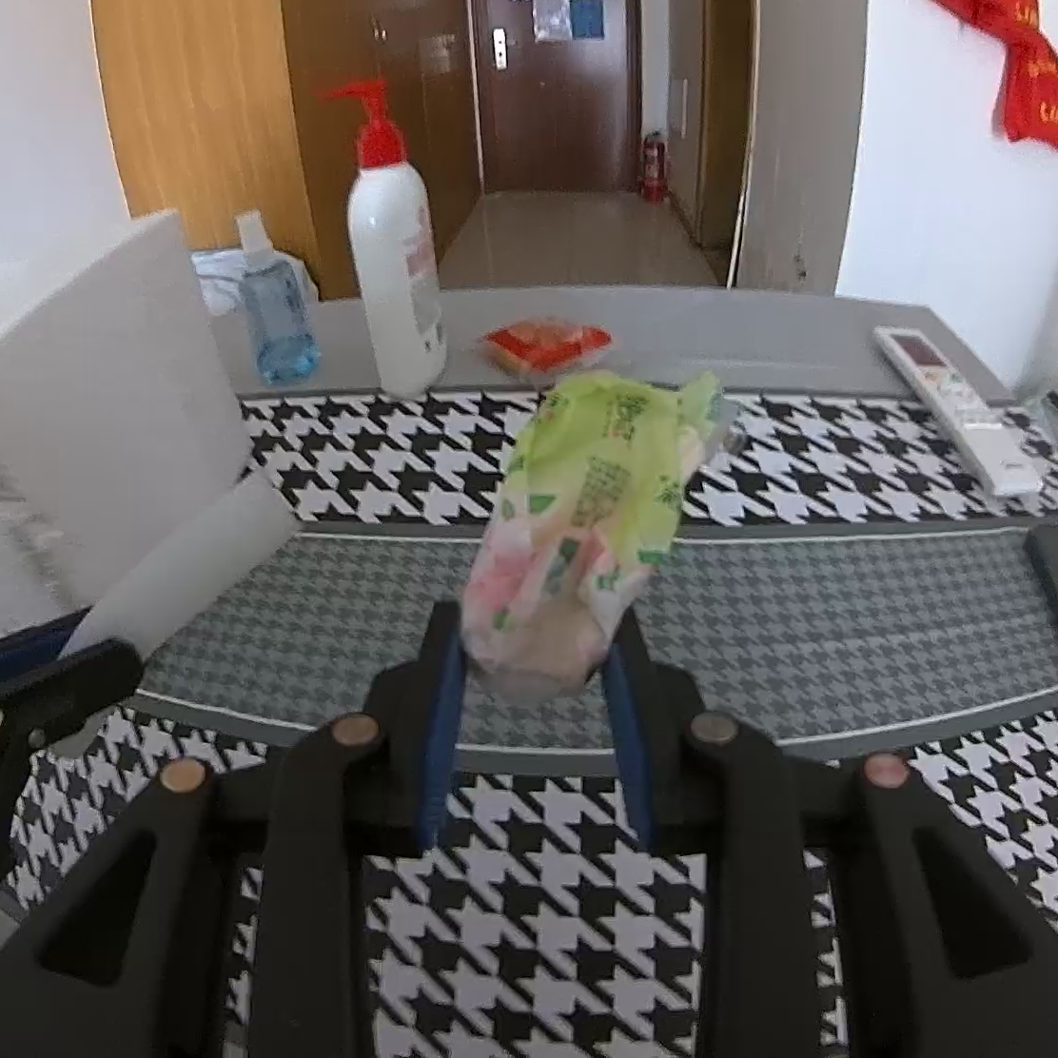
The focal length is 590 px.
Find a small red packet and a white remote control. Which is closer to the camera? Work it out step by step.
Small red packet: pixel (528, 346), depth ≈ 36.6 cm
White remote control: pixel (977, 428), depth ≈ 28.9 cm
Depths: 28.9 < 36.6
Answer: white remote control
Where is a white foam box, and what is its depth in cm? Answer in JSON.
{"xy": [63, 420], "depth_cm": 17.0}
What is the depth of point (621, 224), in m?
2.889
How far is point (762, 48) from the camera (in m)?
1.370
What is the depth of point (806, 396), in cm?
34.9
